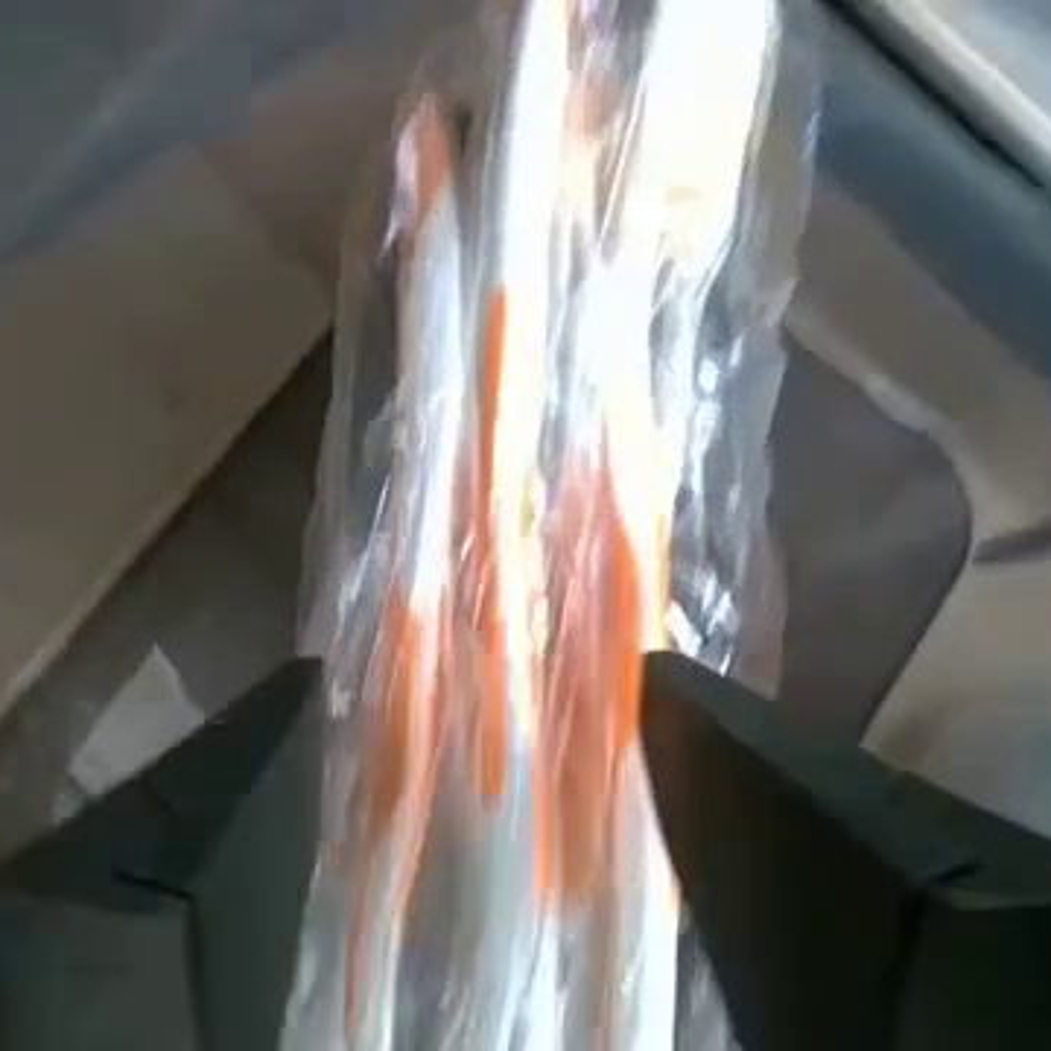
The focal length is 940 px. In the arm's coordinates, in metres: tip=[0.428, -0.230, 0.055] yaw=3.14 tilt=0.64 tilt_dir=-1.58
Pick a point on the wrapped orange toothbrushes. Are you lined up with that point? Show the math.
Wrapped orange toothbrushes: at (451, 789)
Where the gripper would land, going straight down: (495, 685)
Error right in the picture ≈ -0.005 m
Error up in the picture ≈ -0.012 m
Picture right, in the arm's axes = (cos(yaw), sin(yaw)) = (cos(3.14), sin(3.14)) = (-1.000, 0.002)
Picture up, in the arm's axes = (-sin(yaw), cos(yaw)) = (-0.002, -1.000)
Move = error right * picture right + error up * picture up = -0.005 * (-1.000, 0.002) + (-0.012) * (-0.002, -1.000) = (0.005, 0.012) m
New position = tip + move = (0.428, -0.230) + (0.005, 0.012) = (0.433, -0.218) m
Length of the move = sqrt(0.005^2 + 0.012^2) = 0.013 m
Lined up (within 0.02 m)? 0.013 < 0.02, so yes
